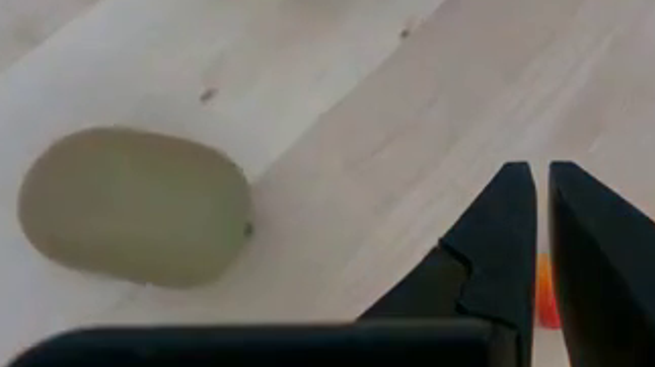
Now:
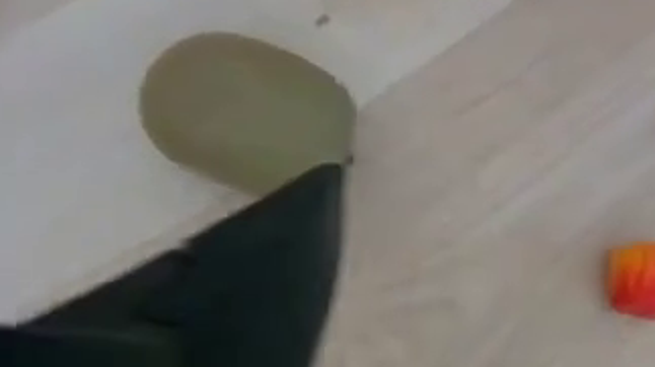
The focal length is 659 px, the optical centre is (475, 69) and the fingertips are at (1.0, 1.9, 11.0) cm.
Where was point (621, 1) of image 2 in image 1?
[505, 26]
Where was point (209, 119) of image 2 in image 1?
[93, 219]
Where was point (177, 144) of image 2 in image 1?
[64, 250]
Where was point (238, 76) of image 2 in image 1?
[117, 170]
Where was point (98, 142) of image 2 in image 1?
out of view
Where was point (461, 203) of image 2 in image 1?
[371, 257]
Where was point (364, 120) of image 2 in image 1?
[260, 190]
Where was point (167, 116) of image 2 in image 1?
[48, 223]
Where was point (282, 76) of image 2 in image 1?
[164, 162]
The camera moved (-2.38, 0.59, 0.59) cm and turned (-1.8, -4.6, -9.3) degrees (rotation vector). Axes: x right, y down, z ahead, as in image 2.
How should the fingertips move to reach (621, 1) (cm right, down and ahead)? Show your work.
In image 1: (505, 26)
Lens distortion: small
With the camera's turn undone = (505, 26) rotated by (1.8, 4.6, 9.3) degrees = (567, 15)
Parallax in x = 567 - 621 = -54 px
Pixels from centre = 567 - 475 = 92 px
Depth = (focal length * move right - pixels from centre * move ahead) / parallax = (659 * (-2.38) - 92 * 0.59) / (-54) = (-1568.42 - 54.28) / (-54) = -1622.7 / (-54) = 30.1 cm
Right of the camera = (x - centre x) * depth / focal length = (621 - 475) * 30.1 / 659 = 6.7 cm
Down from the camera = (y - centre y) * depth / focal length = (1 - 69) * 30.1 / 659 = -3.1 cm
Offset = (right, down, depth) - fingertips = (6.7, -3.1, 30.1) - (1.0, 1.9, 11.0) = (5.7, -5.0, 19.1) cm
Between the fingers? no
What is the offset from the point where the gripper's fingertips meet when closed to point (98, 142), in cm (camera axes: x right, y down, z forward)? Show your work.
In image 1: out of view, so can't triangulate
Depth ≈ 22.8 cm
Right of the camera ≈ -13.2 cm
Down from the camera ≈ 2.6 cm
Offset = (right, down, depth) - fingertips = (-13.2, 2.6, 22.8) - (1.0, 1.9, 11.0) = (-14.2, 0.7, 11.8) cm
Between the fingers? no
